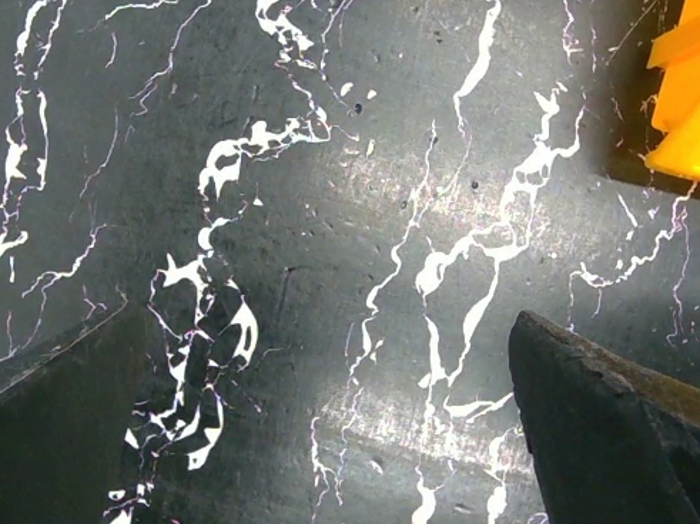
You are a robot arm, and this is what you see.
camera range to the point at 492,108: 284 mm
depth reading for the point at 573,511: 111 mm
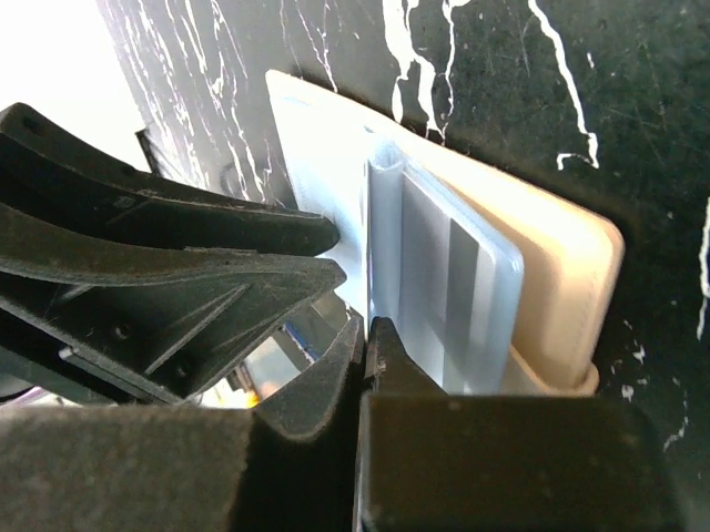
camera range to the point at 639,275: 94 mm
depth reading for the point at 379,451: 31 mm
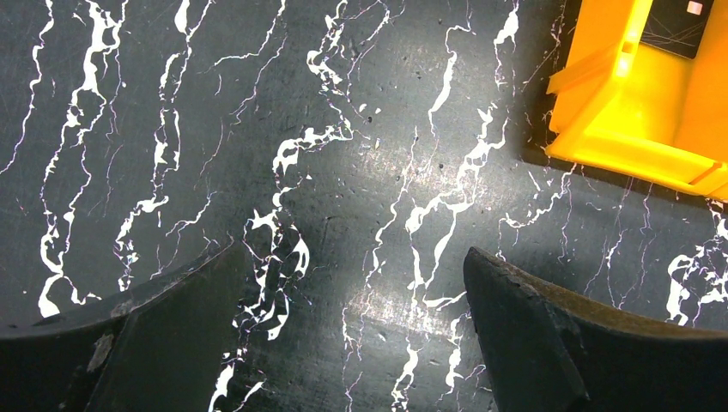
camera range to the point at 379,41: 275 mm
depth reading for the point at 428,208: 280 mm
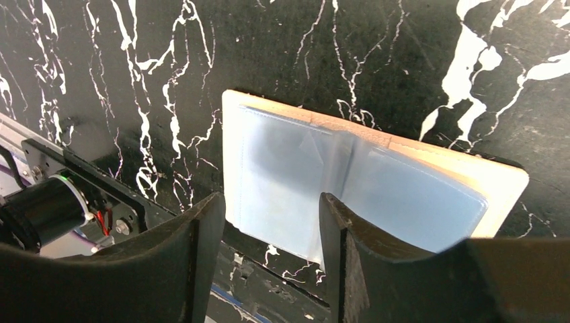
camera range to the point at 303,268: 215 mm
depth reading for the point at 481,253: 34 mm
